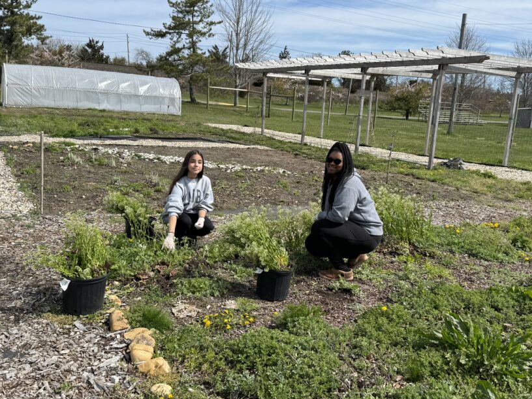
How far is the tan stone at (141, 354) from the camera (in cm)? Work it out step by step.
Opposite edges: (129, 353), (153, 353)
Physical size ~ 14.3 cm
Apparent size = 153 - 129 = 24 px
Focal length ~ 520 px
Distance from the camera = focal length * physical size / apparent size = 520 * 14.3 / 24 = 309.8 cm
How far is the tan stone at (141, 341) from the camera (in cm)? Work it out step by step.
Opposite edges: (131, 342), (155, 345)
Physical size ~ 15.6 cm
Apparent size = sqrt((155 - 131)**2 + (345 - 342)**2) = 24 px
Distance from the camera = focal length * physical size / apparent size = 520 * 15.6 / 24 = 338.0 cm
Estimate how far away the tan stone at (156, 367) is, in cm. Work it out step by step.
Opposite edges: (137, 370), (169, 365)
Physical size ~ 18.6 cm
Apparent size = sqrt((169 - 137)**2 + (370 - 365)**2) = 32 px
Distance from the camera = focal length * physical size / apparent size = 520 * 18.6 / 32 = 302.2 cm
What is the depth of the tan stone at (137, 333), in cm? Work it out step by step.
Opposite edges: (124, 338), (149, 329)
Physical size ~ 17.3 cm
Apparent size = sqrt((149 - 124)**2 + (338 - 329)**2) = 27 px
Distance from the camera = focal length * physical size / apparent size = 520 * 17.3 / 27 = 333.2 cm
